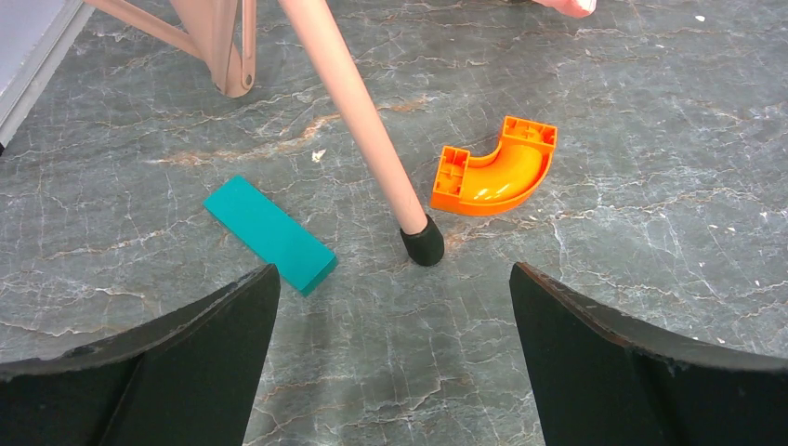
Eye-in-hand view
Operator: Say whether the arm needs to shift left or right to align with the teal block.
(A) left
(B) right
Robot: A
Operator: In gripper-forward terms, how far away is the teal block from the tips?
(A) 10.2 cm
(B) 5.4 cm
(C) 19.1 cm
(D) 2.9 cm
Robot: B
